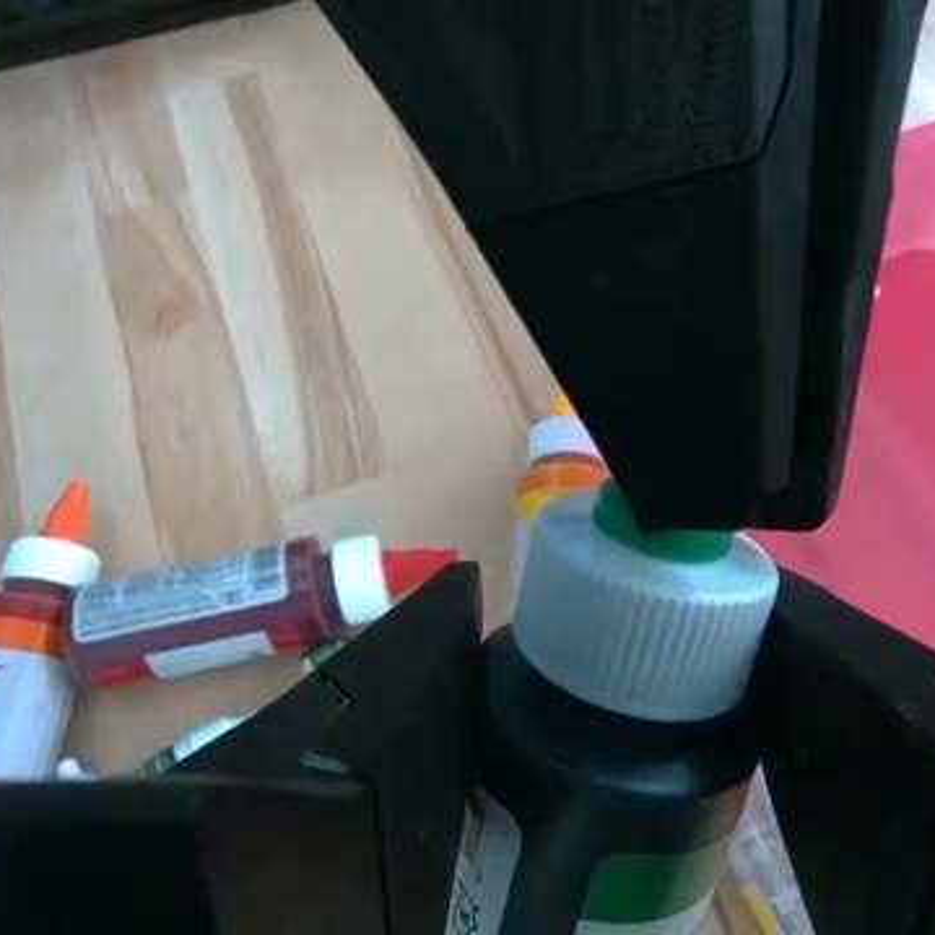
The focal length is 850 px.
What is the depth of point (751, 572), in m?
0.089
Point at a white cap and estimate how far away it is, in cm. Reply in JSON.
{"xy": [632, 624], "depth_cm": 8.3}
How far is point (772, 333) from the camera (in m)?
0.071
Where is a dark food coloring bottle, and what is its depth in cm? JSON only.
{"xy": [601, 754], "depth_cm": 8.5}
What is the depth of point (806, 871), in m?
0.084
